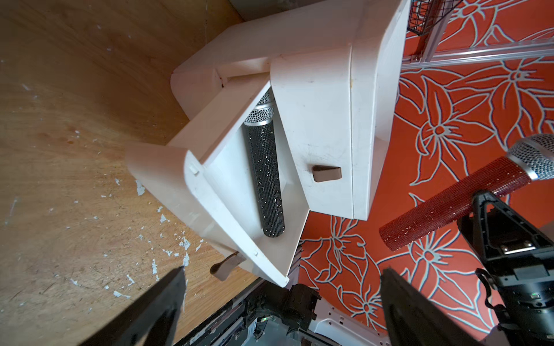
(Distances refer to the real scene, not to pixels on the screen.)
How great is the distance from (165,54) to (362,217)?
361mm

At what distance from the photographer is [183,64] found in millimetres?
269

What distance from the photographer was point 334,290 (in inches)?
30.83

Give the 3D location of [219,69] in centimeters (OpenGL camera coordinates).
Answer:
(-7.0, 10.8, -22.8)

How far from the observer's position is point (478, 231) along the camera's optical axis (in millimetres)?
257

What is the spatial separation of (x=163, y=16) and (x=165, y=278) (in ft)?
0.954

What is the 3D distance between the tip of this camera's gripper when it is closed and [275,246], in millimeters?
244

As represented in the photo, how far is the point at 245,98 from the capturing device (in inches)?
7.31

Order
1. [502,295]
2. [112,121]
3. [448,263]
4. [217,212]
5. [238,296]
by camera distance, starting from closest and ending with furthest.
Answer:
[217,212] < [112,121] < [502,295] < [238,296] < [448,263]

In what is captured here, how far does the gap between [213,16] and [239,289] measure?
50.8 centimetres

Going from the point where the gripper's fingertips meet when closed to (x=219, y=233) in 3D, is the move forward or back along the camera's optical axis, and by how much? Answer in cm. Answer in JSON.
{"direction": "forward", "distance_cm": 8.5}

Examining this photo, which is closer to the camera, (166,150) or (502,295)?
(166,150)

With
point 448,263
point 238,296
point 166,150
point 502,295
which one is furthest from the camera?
point 448,263

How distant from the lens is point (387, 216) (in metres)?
0.722

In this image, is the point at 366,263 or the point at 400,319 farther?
the point at 366,263

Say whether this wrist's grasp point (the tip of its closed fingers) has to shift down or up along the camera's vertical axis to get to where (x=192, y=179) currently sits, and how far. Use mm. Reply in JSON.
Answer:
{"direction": "up", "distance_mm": 43}

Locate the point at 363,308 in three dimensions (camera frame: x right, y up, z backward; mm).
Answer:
(318, -498, -732)

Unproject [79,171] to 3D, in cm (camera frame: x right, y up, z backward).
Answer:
(-19.3, -0.4, -18.6)

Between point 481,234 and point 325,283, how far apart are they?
0.663 meters

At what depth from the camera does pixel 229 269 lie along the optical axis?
8.32 inches

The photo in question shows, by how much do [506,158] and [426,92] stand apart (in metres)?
0.570

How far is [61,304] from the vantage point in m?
0.183

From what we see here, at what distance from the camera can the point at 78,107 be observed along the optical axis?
0.182 m

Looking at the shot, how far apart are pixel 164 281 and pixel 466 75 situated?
37.57 inches

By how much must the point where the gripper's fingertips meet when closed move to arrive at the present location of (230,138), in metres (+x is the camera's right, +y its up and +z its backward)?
(-0.040, 0.073, -0.062)

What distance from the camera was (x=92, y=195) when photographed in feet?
0.645

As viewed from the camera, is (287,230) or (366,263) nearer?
(287,230)
